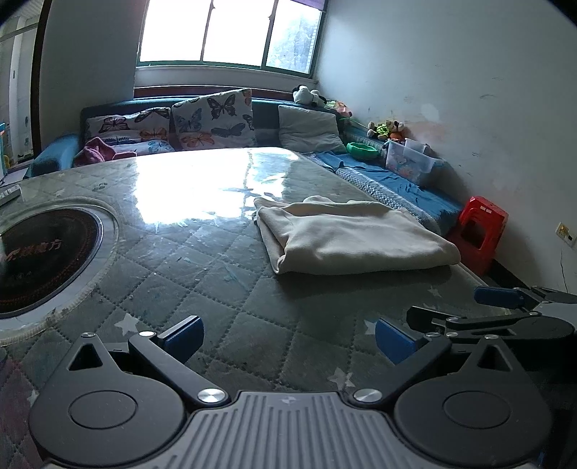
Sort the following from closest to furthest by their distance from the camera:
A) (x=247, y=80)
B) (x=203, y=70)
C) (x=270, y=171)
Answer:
(x=270, y=171) < (x=203, y=70) < (x=247, y=80)

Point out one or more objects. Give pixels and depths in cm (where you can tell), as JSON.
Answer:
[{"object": "quilted grey-green table cover", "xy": [216, 274], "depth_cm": 26.6}, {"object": "round black cooktop", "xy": [43, 252]}, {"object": "cream garment", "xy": [346, 235], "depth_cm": 32.3}]

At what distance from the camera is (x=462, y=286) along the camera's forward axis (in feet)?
1.061

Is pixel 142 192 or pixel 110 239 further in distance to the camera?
pixel 142 192

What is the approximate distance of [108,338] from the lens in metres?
0.175

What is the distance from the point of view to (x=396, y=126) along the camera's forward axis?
2032 mm

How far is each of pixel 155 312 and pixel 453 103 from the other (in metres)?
2.321

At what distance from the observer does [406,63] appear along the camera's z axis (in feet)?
5.854

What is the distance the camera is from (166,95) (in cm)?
181.2

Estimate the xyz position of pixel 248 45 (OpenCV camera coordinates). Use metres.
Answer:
(-0.449, -2.255, 2.249)

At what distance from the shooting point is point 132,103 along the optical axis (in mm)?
1419

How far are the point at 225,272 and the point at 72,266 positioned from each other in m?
0.188

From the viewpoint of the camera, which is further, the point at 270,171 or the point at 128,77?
the point at 128,77

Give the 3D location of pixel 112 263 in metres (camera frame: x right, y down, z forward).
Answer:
(-0.194, 0.011, 0.248)

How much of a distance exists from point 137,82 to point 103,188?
232.2cm

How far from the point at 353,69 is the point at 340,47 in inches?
15.09

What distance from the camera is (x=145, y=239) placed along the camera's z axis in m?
0.295

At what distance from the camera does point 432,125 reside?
181.3 centimetres
